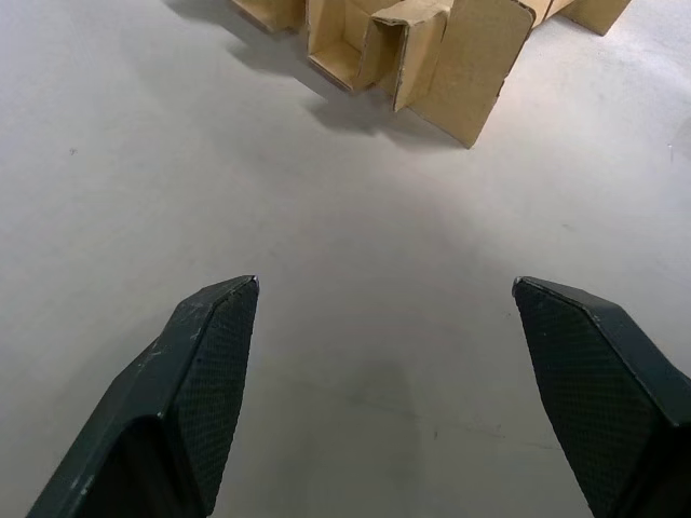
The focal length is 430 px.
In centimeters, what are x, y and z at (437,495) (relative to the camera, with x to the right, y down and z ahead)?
(2.0, 5.1, 9.2)

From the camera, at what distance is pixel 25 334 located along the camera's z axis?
0.10 meters

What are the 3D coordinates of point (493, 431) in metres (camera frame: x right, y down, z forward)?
(0.035, 0.040, 0.100)

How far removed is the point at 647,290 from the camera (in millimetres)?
136

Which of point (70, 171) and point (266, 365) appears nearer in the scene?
point (266, 365)

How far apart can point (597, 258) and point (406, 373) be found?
0.08 meters

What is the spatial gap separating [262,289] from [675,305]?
130 millimetres

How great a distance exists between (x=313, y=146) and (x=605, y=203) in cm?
11.0

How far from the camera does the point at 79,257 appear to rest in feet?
0.37

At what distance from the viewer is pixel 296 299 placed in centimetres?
11.5

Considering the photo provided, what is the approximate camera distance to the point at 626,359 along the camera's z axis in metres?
0.06

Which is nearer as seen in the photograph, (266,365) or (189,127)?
(266,365)

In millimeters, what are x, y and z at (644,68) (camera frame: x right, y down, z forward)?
(158, -103, 220)

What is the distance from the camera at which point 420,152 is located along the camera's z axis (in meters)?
0.16

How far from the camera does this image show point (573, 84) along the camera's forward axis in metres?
0.20

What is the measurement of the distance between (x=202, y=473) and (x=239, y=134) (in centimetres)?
11.4

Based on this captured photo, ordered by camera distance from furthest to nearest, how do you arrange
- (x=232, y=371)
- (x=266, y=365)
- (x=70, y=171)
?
(x=70, y=171) → (x=266, y=365) → (x=232, y=371)

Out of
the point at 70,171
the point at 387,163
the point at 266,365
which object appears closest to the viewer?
the point at 266,365

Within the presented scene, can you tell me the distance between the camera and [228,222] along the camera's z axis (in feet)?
0.41

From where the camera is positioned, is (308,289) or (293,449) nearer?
(293,449)

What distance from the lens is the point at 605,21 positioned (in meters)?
0.23

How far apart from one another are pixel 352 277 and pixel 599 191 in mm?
107
